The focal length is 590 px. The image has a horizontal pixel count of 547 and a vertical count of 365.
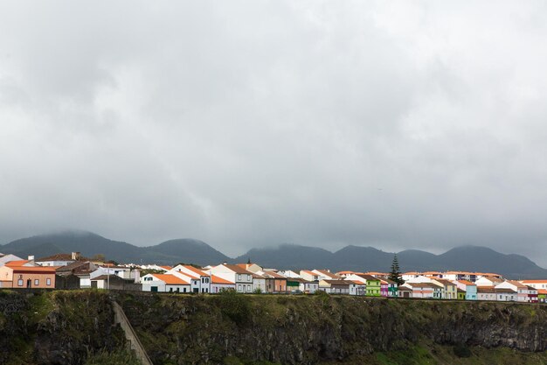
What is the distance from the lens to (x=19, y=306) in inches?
2569

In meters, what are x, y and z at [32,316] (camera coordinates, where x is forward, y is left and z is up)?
(65.38, 26.53, -14.73)

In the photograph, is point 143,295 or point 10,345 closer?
point 10,345

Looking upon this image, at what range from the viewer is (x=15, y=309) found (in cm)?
6456

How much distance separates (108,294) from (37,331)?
37.3 feet

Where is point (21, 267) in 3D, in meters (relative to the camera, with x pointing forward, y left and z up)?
(79.31, 33.70, -11.33)

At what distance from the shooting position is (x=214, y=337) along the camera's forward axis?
7944cm

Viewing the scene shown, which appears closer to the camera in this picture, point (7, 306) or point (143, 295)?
point (7, 306)

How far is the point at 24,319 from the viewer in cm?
6444

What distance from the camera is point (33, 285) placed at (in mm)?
78500

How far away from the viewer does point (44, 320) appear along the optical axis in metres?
64.8

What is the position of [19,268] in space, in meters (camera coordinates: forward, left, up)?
(78.88, 33.75, -11.39)

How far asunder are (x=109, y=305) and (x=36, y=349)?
11514 millimetres

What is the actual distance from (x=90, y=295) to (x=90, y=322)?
3.77 m

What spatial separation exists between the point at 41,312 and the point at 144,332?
13.8m

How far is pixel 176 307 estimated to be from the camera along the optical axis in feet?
261

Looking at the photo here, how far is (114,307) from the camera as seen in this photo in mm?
73500

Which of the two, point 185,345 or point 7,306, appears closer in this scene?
point 7,306

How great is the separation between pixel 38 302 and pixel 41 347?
6.01 meters

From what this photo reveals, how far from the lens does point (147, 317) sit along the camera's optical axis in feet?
252

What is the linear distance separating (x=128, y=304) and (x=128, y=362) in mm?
11016
